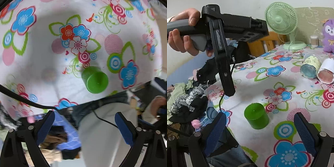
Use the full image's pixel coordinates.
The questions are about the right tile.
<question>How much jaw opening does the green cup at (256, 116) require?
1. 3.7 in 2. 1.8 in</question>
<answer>2.</answer>
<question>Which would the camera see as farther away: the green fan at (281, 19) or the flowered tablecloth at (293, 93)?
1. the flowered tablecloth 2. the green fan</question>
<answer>2.</answer>
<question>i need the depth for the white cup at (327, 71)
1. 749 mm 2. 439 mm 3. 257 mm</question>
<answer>3.</answer>
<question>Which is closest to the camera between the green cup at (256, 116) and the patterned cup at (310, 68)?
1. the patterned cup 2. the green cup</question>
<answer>2.</answer>
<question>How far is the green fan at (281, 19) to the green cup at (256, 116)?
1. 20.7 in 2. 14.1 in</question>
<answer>1.</answer>
